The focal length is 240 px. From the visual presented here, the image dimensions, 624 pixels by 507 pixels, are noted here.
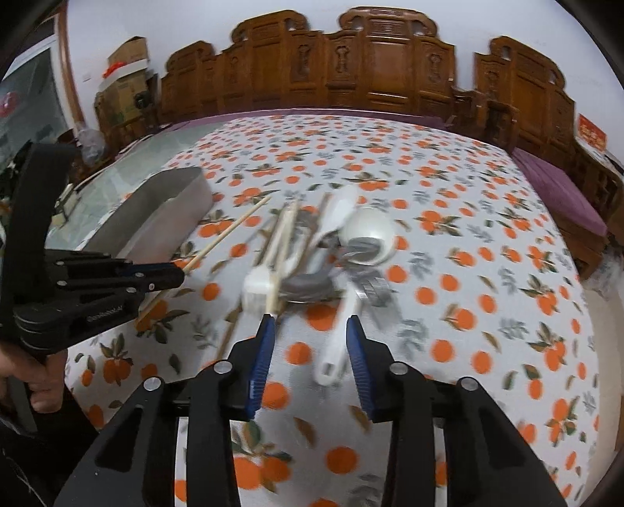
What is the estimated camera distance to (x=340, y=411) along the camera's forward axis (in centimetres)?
14.1

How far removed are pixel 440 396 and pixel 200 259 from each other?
25.1cm

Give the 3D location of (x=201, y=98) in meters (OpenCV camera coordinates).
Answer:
(-0.771, -1.168, 1.278)

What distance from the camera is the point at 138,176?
486 millimetres

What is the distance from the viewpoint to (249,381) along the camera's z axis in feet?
0.24

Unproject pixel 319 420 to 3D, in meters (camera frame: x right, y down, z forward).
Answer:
(0.006, 0.107, 0.138)

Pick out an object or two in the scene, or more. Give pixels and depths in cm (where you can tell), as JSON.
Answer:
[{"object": "orange-fruit printed tablecloth", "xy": [468, 218], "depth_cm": 26.1}, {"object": "purple-cushioned bench", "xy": [558, 194]}]

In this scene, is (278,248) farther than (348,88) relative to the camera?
No

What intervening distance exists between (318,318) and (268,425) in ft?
0.31

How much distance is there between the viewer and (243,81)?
114.0cm

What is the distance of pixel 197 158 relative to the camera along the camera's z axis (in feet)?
1.52

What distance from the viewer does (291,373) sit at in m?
0.16

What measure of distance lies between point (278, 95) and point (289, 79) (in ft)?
0.39

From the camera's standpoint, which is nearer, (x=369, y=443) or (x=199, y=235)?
(x=369, y=443)

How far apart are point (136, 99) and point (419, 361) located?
7.062 ft

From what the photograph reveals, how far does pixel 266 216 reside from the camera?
28.7 cm

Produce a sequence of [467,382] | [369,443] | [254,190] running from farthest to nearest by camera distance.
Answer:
[254,190]
[369,443]
[467,382]

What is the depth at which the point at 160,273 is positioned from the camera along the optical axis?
0.16m
